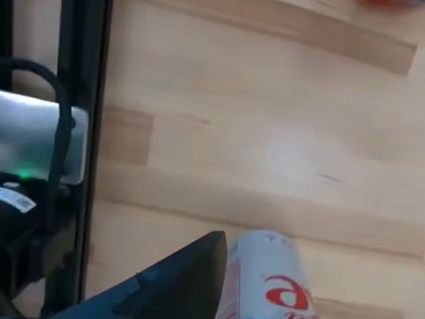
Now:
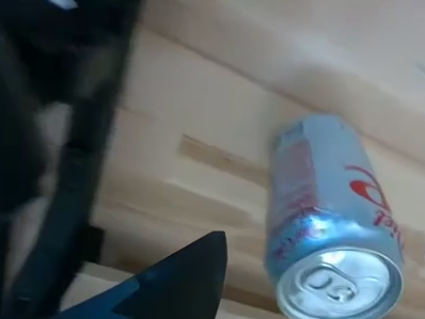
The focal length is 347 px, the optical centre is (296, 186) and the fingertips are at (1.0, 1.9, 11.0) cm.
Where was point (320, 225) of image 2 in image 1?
out of view
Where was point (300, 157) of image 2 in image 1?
[233, 275]
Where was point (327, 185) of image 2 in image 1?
[248, 299]
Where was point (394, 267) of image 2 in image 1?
out of view
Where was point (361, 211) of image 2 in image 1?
[273, 317]
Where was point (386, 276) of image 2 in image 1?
out of view
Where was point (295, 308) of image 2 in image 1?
out of view
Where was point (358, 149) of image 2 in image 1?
[285, 254]
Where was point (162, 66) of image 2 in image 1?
[117, 224]
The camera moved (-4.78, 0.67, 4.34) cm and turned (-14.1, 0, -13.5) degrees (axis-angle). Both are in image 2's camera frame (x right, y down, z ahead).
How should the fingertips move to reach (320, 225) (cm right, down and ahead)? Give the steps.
In image 1: out of view, so can't triangulate
Depth ≈ 13.8 cm
Right of the camera = (x − centre x) × depth / focal length = (320 − 296) × 13.8 / 347 = 1.0 cm
Down from the camera = (y − centre y) × depth / focal length = (225 − 186) × 13.8 / 347 = 1.6 cm
From the fingertips = (right, down, depth) − fingertips = (1.0, 1.6, 13.8) − (1.0, 1.9, 11.0) = (0.0, -0.3, 2.8) cm
Would the fingertips close on that exact spot? no
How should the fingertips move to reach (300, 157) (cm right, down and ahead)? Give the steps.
In image 1: (233, 275)
Lens distortion: small
Corrected for the turn = (233, 275) rotated by (14.1, 0, 13.5) degrees = (226, 172)
Parallax in x = 226 − 300 = -74 px
Pixels from centre = 226 − 296 = -70 px
Depth = (focal length × move right − pixels from centre × move ahead) / parallax = (347 × (-4.78) − (-70) × 4.34) / (-74) = (-1658.66 − (-303.8)) / (-74) = -1354.86 / (-74) = 18.3 cm
Right of the camera = (x − centre x) × depth / focal length = (300 − 296) × 18.3 / 347 = 0.2 cm
Down from the camera = (y − centre y) × depth / focal length = (157 − 186) × 18.3 / 347 = -1.5 cm
From the fingertips = (right, down, depth) − fingertips = (0.2, -1.5, 18.3) − (1.0, 1.9, 11.0) = (-0.8, -3.4, 7.3) cm
Would the fingertips close on that exact spot? no
